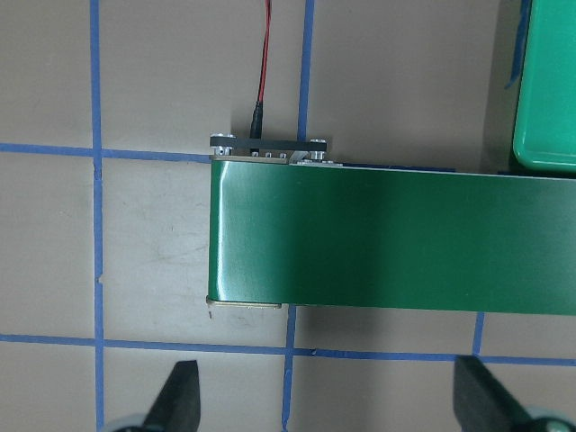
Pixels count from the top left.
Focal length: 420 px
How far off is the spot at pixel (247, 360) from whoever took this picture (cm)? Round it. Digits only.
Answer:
54
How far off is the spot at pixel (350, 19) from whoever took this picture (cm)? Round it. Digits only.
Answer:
48
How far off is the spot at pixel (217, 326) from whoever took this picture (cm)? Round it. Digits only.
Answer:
53
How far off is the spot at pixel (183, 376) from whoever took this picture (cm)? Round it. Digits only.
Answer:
13
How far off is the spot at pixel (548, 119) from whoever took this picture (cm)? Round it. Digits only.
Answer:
50
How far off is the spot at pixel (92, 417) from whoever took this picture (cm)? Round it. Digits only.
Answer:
55
